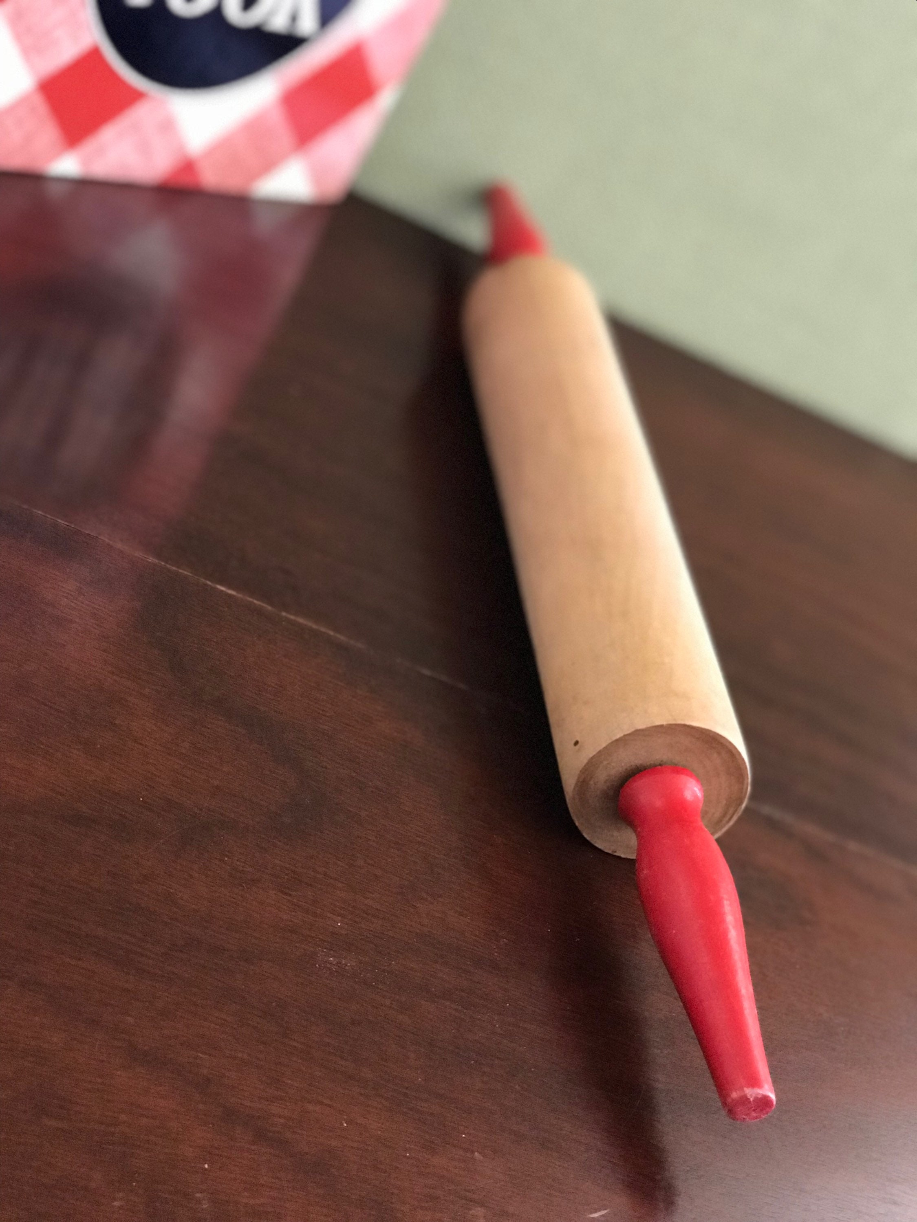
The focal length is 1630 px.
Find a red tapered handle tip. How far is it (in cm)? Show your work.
Pixel: (698, 932)
Edge pixels: (649, 769), (754, 1118)
Size in the image = √((754 - 649)² + (1118 - 769)²) = 364 px
Real size ≈ 9.7 cm
Distance from the camera = focal length × real size / size in the image = 1630 × 9.7 / 364 = 43.4 cm
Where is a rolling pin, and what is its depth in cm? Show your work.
Pixel: (616, 626)
Edge pixels: (499, 186), (748, 1117)
Size in the image = √((748 - 499)² + (1117 - 186)²) = 964 px
Real size ≈ 28.9 cm
Distance from the camera = focal length × real size / size in the image = 1630 × 28.9 / 964 = 48.9 cm
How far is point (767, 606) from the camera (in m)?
0.62
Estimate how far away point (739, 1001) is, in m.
0.42
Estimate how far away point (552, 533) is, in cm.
52.2
